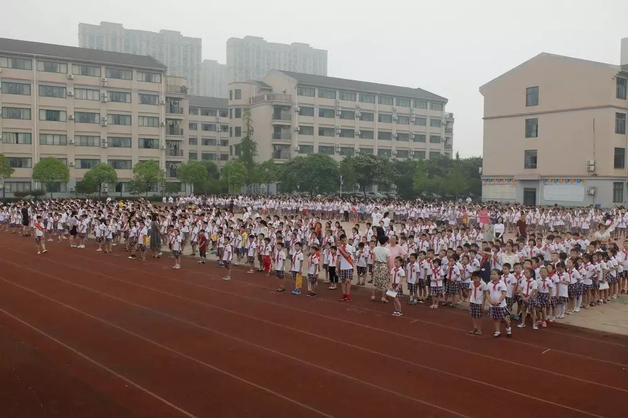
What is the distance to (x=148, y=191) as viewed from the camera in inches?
2163

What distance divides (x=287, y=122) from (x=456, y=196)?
72.8ft

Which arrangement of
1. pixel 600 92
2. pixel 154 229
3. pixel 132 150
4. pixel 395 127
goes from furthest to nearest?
pixel 395 127 > pixel 132 150 > pixel 600 92 > pixel 154 229

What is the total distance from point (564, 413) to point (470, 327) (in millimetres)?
3998

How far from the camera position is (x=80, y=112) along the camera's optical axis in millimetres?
53656

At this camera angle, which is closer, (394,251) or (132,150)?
(394,251)

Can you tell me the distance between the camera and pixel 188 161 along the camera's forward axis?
5862 centimetres

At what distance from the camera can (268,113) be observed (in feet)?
212

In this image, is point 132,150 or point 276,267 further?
point 132,150

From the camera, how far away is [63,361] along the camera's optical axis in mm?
8609

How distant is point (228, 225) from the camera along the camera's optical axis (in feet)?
65.2

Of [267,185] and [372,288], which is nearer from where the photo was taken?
[372,288]

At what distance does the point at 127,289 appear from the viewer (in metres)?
14.2

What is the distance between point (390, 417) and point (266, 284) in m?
8.74

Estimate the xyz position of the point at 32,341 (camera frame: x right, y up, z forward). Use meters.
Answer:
(-4.89, -2.31, 9.60)

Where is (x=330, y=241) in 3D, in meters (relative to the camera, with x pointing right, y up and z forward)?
(0.48, -0.93, 15.81)

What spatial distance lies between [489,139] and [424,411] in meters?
37.5

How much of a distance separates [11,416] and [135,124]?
5321cm

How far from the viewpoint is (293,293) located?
13.8m

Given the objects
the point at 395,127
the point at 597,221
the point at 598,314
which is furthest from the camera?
the point at 395,127

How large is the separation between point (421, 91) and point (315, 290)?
6593 centimetres

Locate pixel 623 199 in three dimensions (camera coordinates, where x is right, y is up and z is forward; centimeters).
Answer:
(2061, 65, 3681)

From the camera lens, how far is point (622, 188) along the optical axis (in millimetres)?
36844
